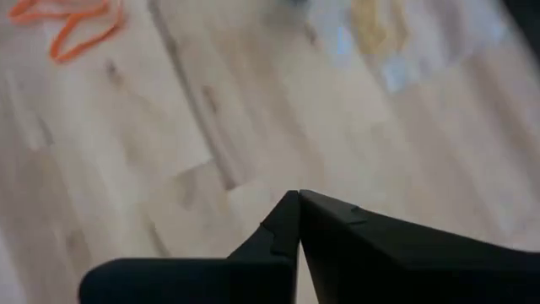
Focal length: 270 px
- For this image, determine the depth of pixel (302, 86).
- 10.2 inches
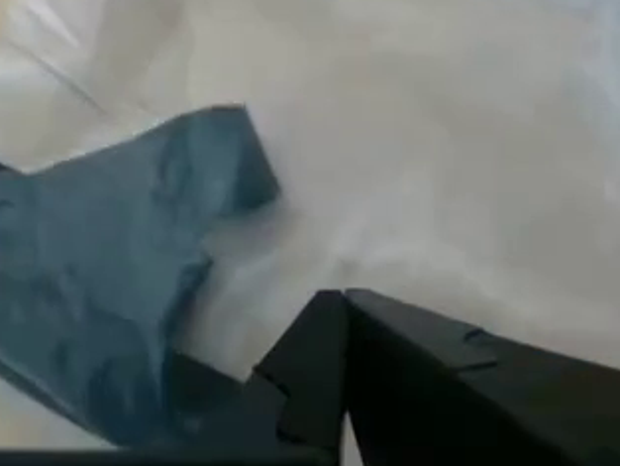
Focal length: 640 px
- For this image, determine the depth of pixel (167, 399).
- 4.7 inches
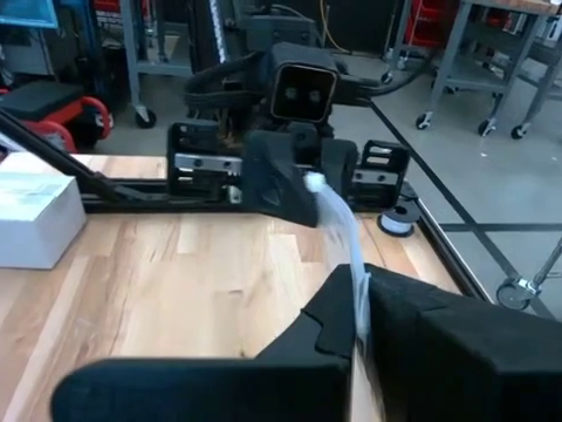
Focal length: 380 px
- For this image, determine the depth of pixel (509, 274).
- 63.6 inches
